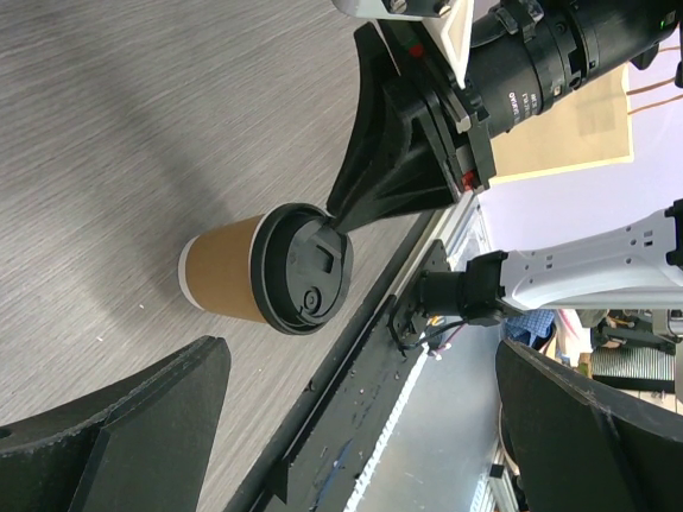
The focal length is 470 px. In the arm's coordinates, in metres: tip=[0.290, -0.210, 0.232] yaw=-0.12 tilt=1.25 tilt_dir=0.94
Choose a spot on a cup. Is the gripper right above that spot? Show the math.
Cup: at (277, 267)
Going straight down, the gripper lands at: (49, 339)
Error right in the picture ≈ 0.080 m
Error up in the picture ≈ 0.043 m
Picture right, in the arm's axes = (cos(yaw), sin(yaw)) = (cos(-0.12), sin(-0.12)) = (0.993, -0.120)
Picture up, in the arm's axes = (-sin(yaw), cos(yaw)) = (0.120, 0.993)
Move = error right * picture right + error up * picture up = 0.080 * (0.993, -0.120) + 0.043 * (0.120, 0.993) = (0.085, 0.033) m
Target = tip + move = (0.290, -0.210) + (0.085, 0.033) = (0.375, -0.177) m
Length of the move = sqrt(0.085^2 + 0.033^2) = 0.091 m
Lined up (within 0.02 m)? 0.091 >= 0.02, so no
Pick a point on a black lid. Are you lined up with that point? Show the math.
Black lid: at (301, 264)
Going straight down, the gripper lands at: (49, 339)
Error right in the picture ≈ 0.097 m
Error up in the picture ≈ 0.047 m
Picture right, in the arm's axes = (cos(yaw), sin(yaw)) = (cos(-0.12), sin(-0.12)) = (0.993, -0.120)
Picture up, in the arm's axes = (-sin(yaw), cos(yaw)) = (0.120, 0.993)
Move = error right * picture right + error up * picture up = 0.097 * (0.993, -0.120) + 0.047 * (0.120, 0.993) = (0.102, 0.035) m
Target = tip + move = (0.290, -0.210) + (0.102, 0.035) = (0.392, -0.175) m
Length of the move = sqrt(0.102^2 + 0.035^2) = 0.108 m
Lined up (within 0.02 m)? 0.108 >= 0.02, so no
